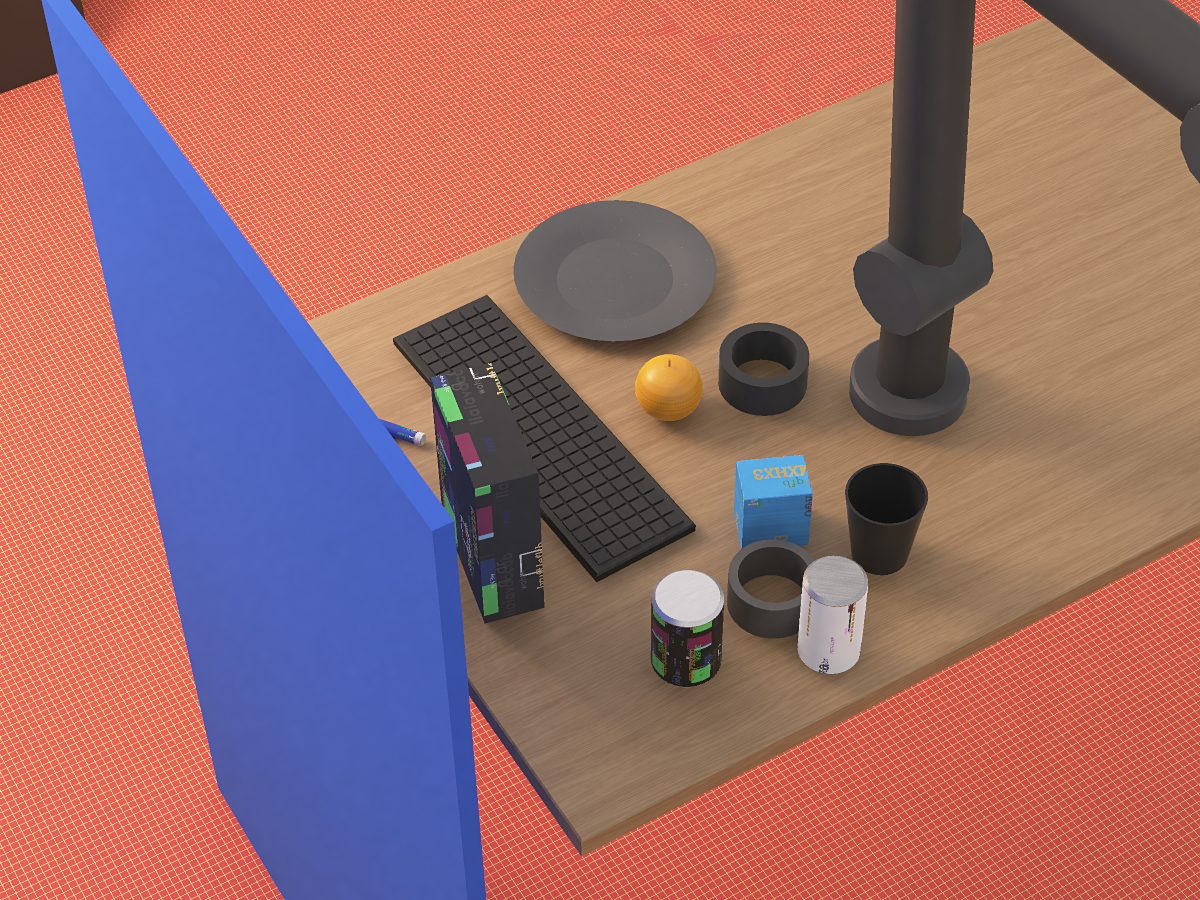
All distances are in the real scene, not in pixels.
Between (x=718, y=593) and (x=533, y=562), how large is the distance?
203 millimetres

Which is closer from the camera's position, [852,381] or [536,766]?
[536,766]

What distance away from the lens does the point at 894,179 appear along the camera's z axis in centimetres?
255.3

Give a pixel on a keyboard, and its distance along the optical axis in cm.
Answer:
(559, 439), 274.4 cm

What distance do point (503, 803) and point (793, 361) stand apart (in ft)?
3.028

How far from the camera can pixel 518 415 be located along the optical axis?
2769mm

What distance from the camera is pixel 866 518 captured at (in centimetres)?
255.4

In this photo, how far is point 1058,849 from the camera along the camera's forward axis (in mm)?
3359

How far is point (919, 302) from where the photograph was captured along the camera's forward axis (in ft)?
8.518

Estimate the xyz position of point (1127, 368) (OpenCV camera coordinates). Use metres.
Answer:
(0.613, -0.095, 2.832)

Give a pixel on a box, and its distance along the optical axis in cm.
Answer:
(773,500), 259.6 cm

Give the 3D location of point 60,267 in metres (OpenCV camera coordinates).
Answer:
(-0.920, -0.311, 4.157)

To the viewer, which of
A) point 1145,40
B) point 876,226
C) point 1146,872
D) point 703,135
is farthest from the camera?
point 703,135

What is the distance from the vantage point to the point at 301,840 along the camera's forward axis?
3018 millimetres

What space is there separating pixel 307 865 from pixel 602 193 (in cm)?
159.9

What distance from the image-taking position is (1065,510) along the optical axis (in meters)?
2.688

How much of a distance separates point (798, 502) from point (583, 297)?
0.455m

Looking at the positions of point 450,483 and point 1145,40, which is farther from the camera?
point 450,483

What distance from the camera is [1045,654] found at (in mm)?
3584
